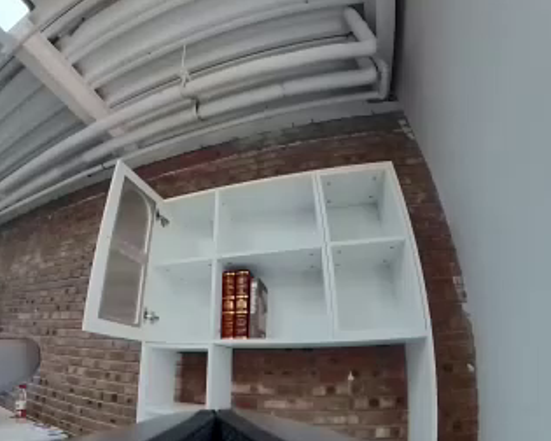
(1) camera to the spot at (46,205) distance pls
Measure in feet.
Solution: approx. 6.4 ft
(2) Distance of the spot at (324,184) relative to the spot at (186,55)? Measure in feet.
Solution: approx. 4.1 ft
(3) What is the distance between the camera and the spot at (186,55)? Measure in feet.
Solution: approx. 5.1 ft
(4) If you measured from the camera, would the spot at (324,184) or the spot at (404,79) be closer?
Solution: the spot at (324,184)
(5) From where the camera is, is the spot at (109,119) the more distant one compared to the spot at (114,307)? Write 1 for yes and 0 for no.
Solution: 1
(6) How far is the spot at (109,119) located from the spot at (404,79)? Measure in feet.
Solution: approx. 5.6 ft
